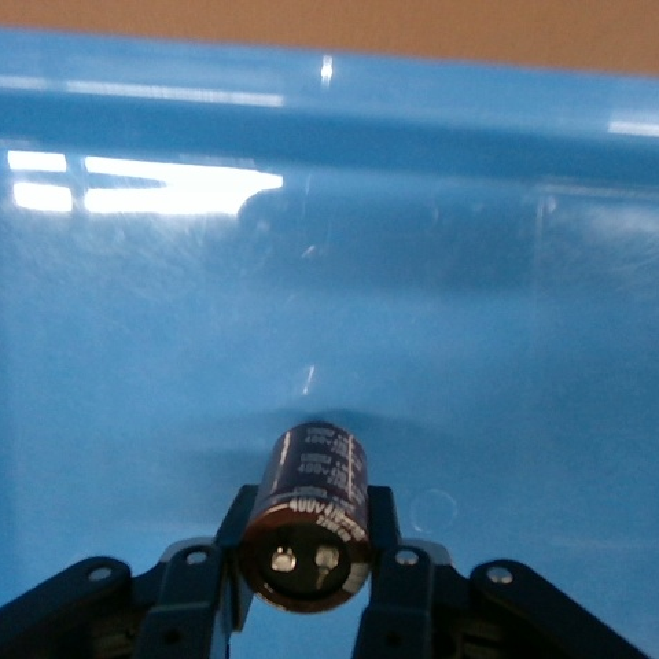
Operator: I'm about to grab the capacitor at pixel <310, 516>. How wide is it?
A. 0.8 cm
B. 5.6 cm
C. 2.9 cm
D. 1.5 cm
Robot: C.
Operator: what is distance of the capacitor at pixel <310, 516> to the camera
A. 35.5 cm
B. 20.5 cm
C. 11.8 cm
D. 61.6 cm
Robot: C.
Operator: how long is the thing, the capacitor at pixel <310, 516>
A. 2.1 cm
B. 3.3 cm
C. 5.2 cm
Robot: C.
